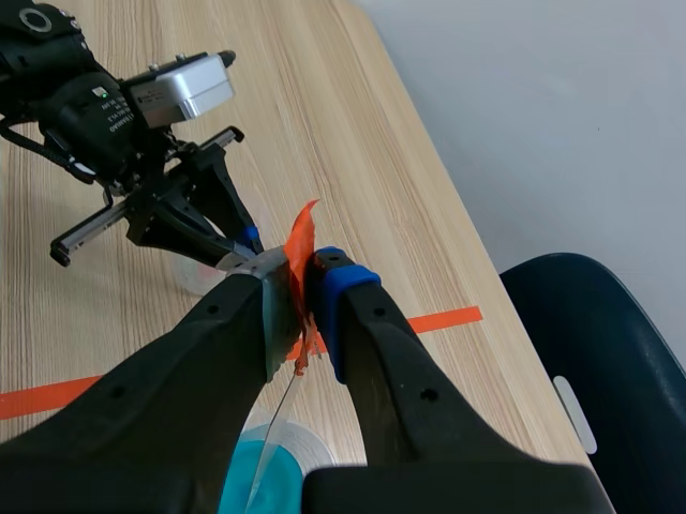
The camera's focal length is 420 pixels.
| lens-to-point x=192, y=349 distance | 2.9 inches. |
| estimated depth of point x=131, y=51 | 21.3 inches. |
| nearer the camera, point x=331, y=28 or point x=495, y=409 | Point x=495, y=409. |
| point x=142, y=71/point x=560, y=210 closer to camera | Point x=142, y=71. |
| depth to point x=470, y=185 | 41.5 inches. |
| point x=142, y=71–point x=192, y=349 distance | 22.6 inches. |
